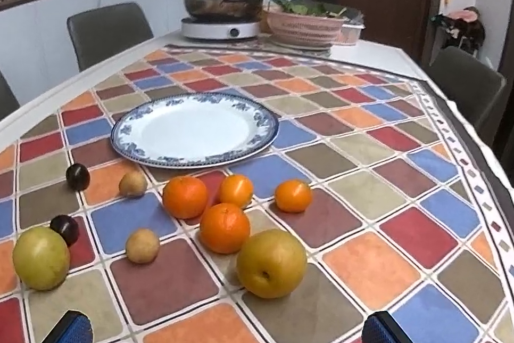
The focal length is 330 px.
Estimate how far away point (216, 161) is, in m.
0.346
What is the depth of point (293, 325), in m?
0.216
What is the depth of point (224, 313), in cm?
22.3
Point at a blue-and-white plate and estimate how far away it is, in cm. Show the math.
Position in the image: (209, 128)
Edges: (111, 136), (278, 124)
Size in the image = √((278 - 111)² + (136 - 124)²) = 167 px
Physical size ≈ 21.6 cm
Distance = focal length × physical size / size in the image = 330 × 21.6 / 167 = 42.7 cm
